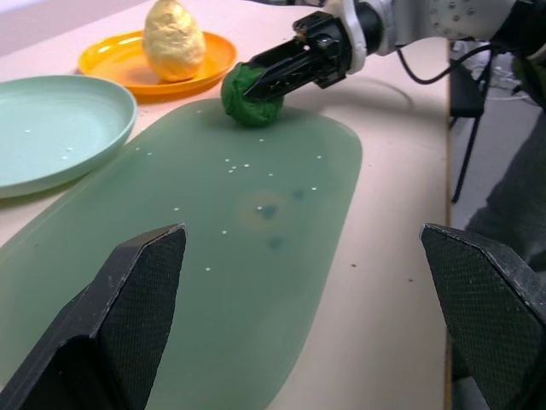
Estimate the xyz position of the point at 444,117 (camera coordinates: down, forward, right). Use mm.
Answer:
(-98, 367, 190)

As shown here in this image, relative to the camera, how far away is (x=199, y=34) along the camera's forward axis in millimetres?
386

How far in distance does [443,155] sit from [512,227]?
452 mm

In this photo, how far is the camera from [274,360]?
17.4cm

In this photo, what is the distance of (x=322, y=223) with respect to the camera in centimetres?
24.6

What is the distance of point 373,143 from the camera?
32.5 centimetres

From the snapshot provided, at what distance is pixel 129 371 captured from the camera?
0.065 m

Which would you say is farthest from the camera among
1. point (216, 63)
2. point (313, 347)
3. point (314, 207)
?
point (216, 63)

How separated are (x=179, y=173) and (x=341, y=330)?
0.578ft

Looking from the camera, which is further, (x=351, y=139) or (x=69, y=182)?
(x=351, y=139)

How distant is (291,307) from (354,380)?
5.1cm

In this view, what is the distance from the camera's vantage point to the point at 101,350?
58 millimetres

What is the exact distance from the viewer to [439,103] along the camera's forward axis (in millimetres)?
390

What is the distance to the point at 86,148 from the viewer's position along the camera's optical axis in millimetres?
303

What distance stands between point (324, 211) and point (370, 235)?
3.8 cm

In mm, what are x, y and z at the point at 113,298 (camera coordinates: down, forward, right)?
(17, 62, -29)

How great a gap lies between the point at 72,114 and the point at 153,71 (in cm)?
10.6

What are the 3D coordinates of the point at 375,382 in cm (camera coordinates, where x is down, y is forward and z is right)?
(8.9, 16.9, 5.2)

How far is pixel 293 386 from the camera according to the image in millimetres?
165

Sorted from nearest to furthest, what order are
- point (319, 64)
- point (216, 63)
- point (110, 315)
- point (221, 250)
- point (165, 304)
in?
point (110, 315) < point (165, 304) < point (221, 250) < point (319, 64) < point (216, 63)

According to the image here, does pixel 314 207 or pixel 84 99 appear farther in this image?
pixel 84 99

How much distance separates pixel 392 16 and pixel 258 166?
0.651 feet

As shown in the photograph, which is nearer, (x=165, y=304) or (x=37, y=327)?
(x=165, y=304)
